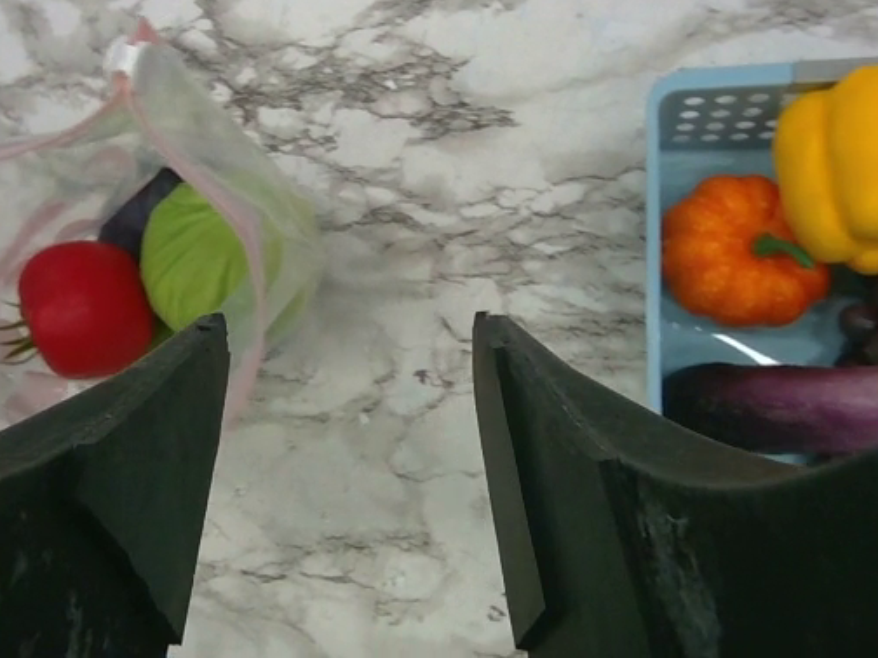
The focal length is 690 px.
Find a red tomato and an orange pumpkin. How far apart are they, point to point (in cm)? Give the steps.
Red tomato: at (82, 305), depth ≈ 34.6 cm
Orange pumpkin: at (732, 249), depth ≈ 33.6 cm
Difference in the image plane ≈ 32.7 cm
Depth difference = 34.6 - 33.6 = 1.0 cm
Total distance = sqrt(difference in the image plane^2 + depth difference^2) = sqrt(32.7^2 + 1.0^2) = 32.7 cm
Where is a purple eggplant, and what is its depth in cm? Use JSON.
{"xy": [810, 406], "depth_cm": 30.1}
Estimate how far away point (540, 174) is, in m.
0.427
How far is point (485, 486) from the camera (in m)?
0.401
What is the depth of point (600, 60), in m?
0.431
